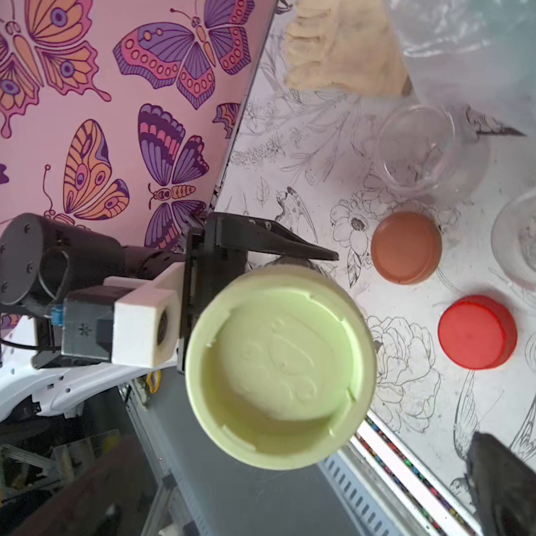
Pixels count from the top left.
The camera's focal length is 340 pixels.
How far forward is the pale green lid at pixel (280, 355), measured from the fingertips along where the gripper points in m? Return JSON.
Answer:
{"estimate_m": 0.056}
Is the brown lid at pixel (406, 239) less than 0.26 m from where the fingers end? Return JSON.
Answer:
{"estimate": false}
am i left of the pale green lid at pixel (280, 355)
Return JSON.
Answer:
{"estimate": false}
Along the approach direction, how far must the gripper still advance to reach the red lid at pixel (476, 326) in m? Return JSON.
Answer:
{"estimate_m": 0.214}
